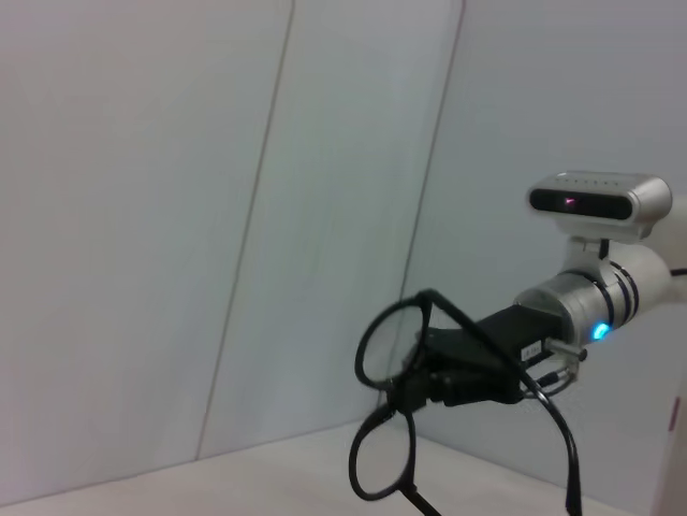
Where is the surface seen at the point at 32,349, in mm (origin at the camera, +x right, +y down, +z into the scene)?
(-221, 65, 480)

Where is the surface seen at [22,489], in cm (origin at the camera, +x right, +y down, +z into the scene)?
(-23.7, 17.3, 49.8)

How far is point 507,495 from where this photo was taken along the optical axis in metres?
0.778

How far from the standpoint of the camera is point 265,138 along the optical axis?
2.120 ft

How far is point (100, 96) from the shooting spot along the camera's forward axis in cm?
48.2

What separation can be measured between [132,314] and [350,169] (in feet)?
1.125

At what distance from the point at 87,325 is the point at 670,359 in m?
0.666

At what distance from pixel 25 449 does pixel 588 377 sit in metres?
0.657

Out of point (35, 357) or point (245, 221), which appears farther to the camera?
point (245, 221)

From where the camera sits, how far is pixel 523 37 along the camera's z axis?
90.2 centimetres

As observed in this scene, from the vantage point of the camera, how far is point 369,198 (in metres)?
0.847

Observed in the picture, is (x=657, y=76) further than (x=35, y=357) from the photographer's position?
Yes

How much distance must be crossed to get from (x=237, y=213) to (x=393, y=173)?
0.314 m

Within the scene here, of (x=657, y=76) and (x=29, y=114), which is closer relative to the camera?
(x=29, y=114)

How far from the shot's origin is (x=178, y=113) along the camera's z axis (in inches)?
21.55

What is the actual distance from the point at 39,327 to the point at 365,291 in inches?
18.93

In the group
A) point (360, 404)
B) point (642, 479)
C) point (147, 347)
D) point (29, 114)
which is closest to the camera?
point (29, 114)

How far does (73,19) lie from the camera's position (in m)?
0.453

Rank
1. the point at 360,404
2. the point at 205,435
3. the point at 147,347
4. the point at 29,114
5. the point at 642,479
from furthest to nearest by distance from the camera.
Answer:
1. the point at 360,404
2. the point at 642,479
3. the point at 205,435
4. the point at 147,347
5. the point at 29,114

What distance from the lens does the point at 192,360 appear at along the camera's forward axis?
0.626m

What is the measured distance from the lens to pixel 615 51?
0.838 meters

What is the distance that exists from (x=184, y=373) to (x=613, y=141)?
598mm

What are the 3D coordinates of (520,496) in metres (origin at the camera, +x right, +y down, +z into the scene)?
(0.218, 0.279, 0.784)
